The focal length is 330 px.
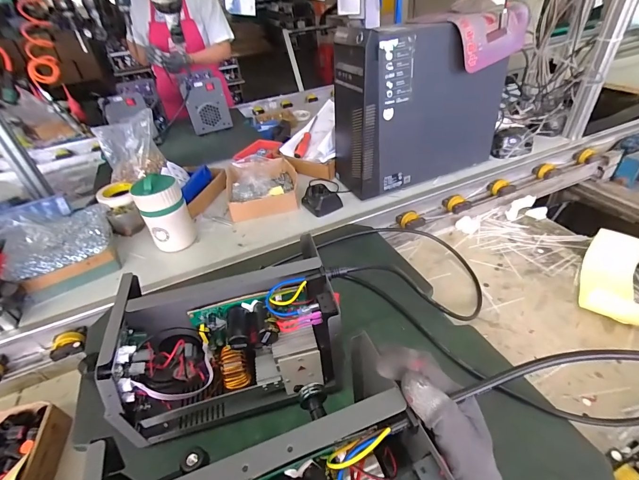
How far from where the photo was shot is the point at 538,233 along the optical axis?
0.823 m

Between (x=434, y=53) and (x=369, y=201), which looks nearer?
(x=434, y=53)

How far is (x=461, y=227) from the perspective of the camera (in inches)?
33.33

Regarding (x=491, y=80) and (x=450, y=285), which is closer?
(x=450, y=285)

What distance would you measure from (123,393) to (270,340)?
164mm

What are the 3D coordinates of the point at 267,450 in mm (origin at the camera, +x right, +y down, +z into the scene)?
(-40, 159, 250)

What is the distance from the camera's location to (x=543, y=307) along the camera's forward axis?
0.653 meters

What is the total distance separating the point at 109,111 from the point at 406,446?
1.435 metres

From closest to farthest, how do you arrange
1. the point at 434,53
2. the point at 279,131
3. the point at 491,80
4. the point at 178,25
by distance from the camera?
the point at 178,25 < the point at 434,53 < the point at 491,80 < the point at 279,131

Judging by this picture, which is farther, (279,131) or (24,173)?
(279,131)

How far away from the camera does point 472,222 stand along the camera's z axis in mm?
849

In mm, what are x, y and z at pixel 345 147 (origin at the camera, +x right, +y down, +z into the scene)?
(75, -266, 948)

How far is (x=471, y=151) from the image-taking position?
3.005ft

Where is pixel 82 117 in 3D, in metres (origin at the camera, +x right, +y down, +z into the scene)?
(-1.292, -0.667, 1.794)

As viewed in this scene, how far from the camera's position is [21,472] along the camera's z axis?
437mm

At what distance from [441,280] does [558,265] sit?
0.264m

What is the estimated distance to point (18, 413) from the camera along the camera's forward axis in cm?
51.9

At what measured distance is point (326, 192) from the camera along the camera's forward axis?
33.92 inches

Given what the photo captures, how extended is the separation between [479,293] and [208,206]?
0.716 metres

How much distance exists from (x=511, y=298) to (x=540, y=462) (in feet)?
1.156

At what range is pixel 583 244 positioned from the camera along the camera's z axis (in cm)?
76.7

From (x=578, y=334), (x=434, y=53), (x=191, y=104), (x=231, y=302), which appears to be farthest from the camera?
(x=191, y=104)

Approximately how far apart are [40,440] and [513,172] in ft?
3.912
